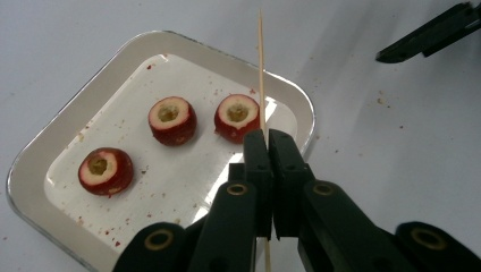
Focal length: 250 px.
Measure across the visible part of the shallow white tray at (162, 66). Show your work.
Actual size ≈ 15.2 cm
Edge pixels: (55, 242), (233, 56)
Apparent size = sqrt((233 - 55)^2 + (242 - 56)^2) = 257 px
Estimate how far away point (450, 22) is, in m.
0.109
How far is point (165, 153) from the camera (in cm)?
16.3
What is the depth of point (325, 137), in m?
0.167
